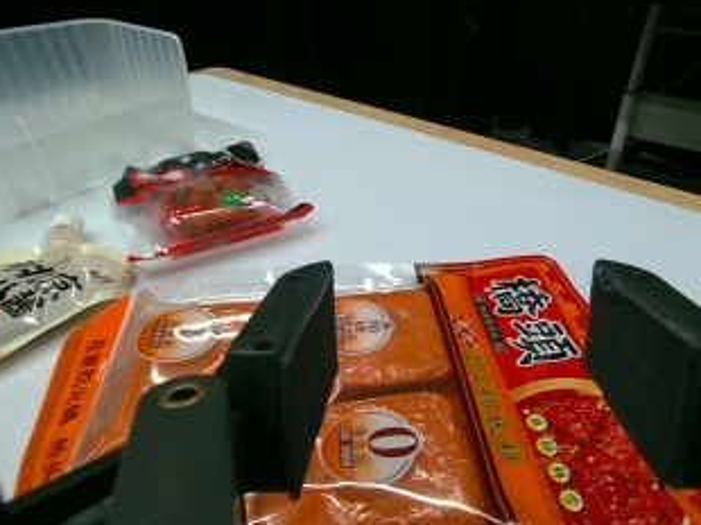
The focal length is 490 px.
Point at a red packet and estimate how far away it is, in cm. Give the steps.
Position in the image: (209, 198)
Edge pixels: (125, 219), (281, 180)
Apparent size = √((281 - 125)² + (219 - 180)²) = 161 px
Physical size ≈ 11.3 cm
Distance = focal length × physical size / apparent size = 490 × 11.3 / 161 = 34.4 cm
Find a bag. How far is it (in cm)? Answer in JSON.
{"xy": [417, 385], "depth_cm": 21.0}
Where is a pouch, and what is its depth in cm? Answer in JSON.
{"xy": [10, 295], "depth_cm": 25.4}
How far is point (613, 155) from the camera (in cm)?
167.3
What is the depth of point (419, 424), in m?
0.190
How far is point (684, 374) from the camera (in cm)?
7.1
